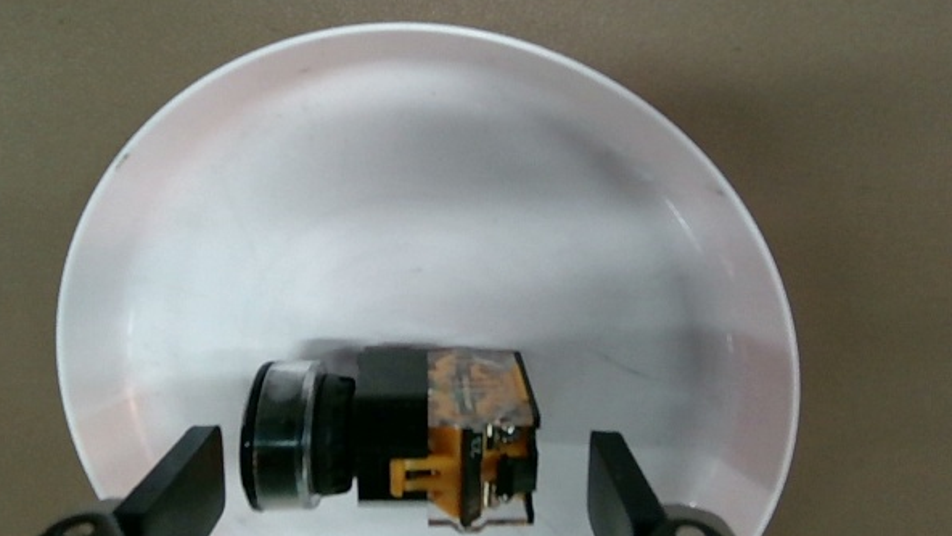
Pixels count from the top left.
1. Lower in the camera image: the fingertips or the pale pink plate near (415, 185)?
The fingertips.
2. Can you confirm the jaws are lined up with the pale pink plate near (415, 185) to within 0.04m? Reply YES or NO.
NO.
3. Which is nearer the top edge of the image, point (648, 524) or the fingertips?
The fingertips.
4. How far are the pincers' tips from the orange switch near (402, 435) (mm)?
29
